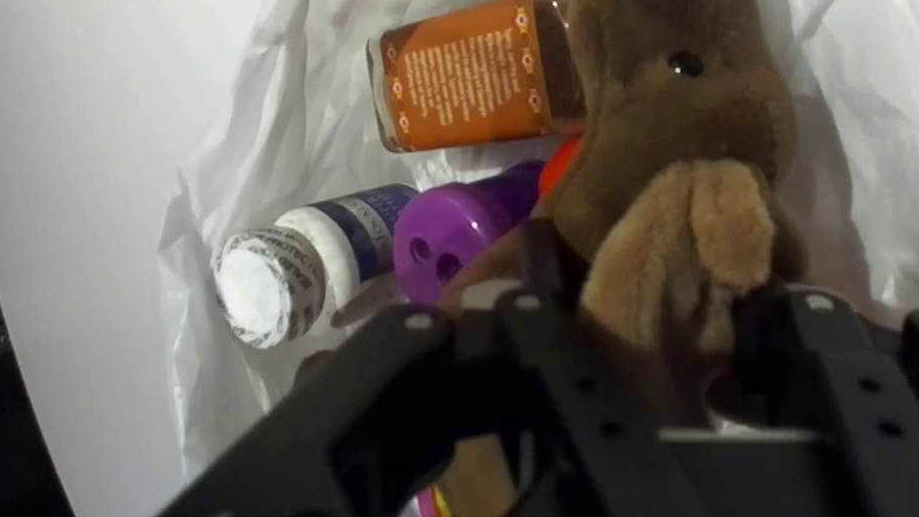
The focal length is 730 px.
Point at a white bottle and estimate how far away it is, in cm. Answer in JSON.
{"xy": [311, 265], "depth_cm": 24.1}
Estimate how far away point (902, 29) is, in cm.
18.0
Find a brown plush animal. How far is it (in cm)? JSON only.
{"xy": [667, 33], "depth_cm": 15.7}
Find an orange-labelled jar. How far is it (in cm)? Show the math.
Location: (468, 73)
Opposite edges: (464, 8), (485, 144)
Span in the image = sqrt((485 - 464)**2 + (144 - 8)**2) = 138 px
True span ~ 4.2 cm
Distance from the camera = focal length * true span / span in the image = 730 * 4.2 / 138 = 22.2 cm
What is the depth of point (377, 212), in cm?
26.7
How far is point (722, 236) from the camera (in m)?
0.132
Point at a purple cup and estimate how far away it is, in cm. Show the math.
Location: (452, 225)
Opposite edges: (395, 275), (516, 165)
Span in the image = sqrt((516 - 395)**2 + (275 - 165)**2) = 164 px
True span ~ 5.3 cm
Distance from the camera = focal length * true span / span in the image = 730 * 5.3 / 164 = 23.6 cm
